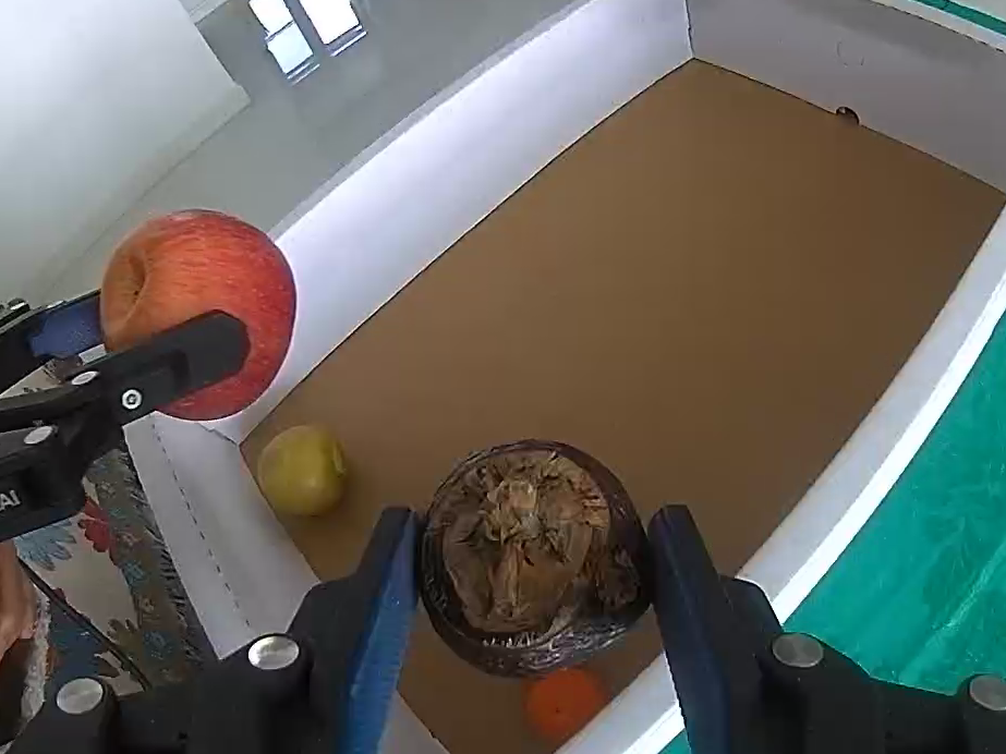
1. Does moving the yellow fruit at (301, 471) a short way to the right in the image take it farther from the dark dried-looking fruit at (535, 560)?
no
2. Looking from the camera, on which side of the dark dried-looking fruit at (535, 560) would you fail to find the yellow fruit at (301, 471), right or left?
right
